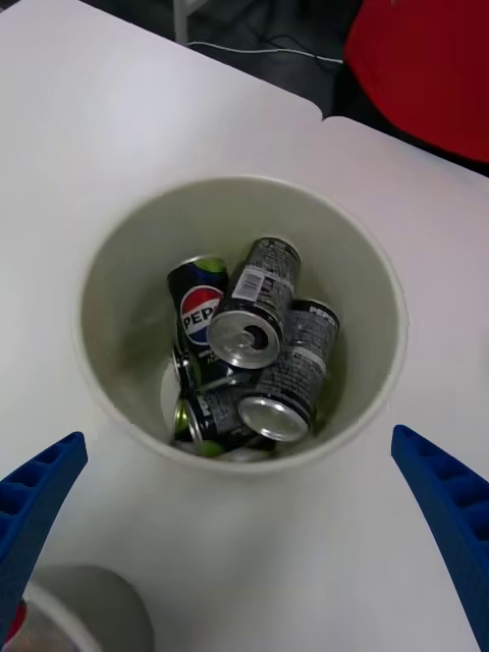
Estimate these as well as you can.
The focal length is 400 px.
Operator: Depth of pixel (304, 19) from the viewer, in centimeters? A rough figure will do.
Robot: That's 236 cm.
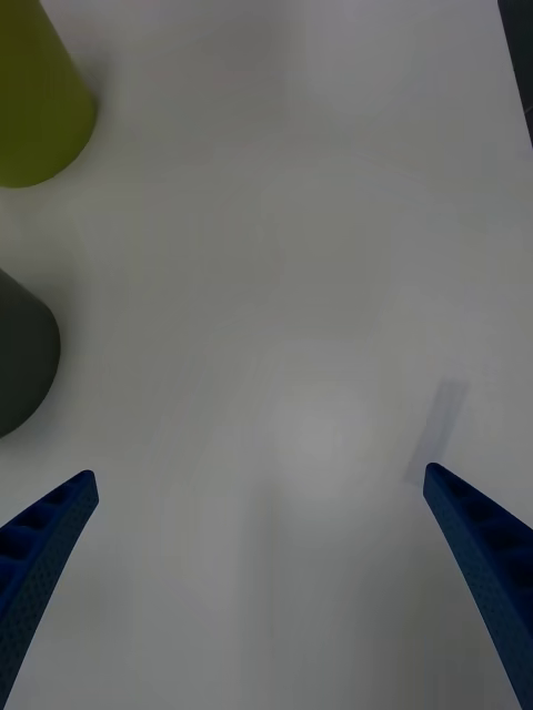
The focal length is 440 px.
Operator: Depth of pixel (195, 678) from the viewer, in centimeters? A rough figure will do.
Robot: That's 30 cm.
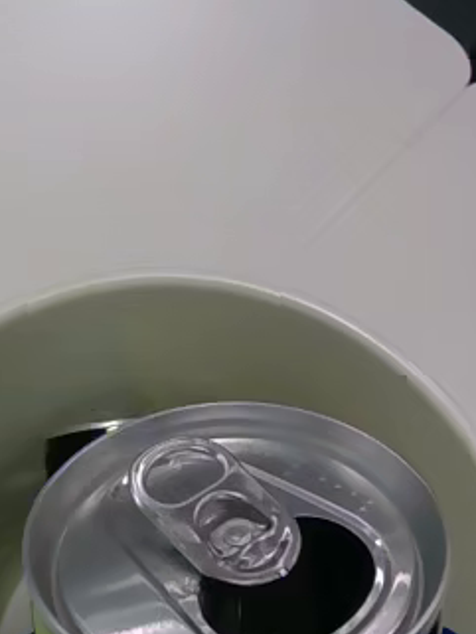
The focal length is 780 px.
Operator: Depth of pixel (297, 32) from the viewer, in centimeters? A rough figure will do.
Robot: That's 63 cm.
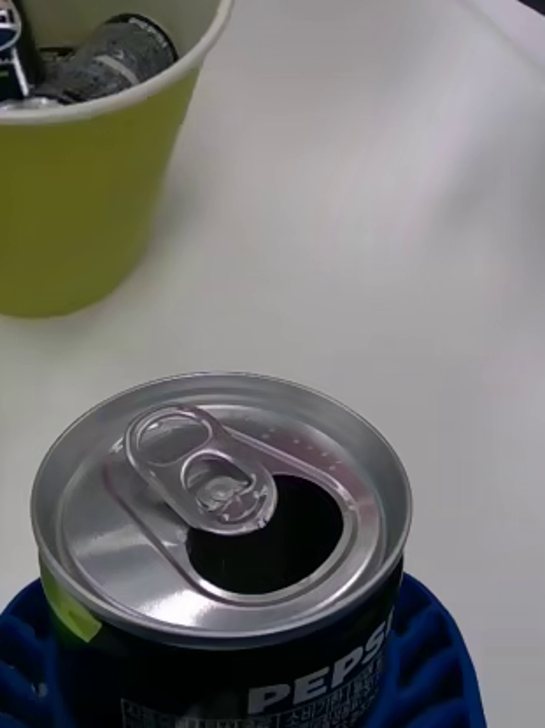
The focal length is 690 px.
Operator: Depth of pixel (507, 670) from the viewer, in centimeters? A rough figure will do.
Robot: That's 45 cm.
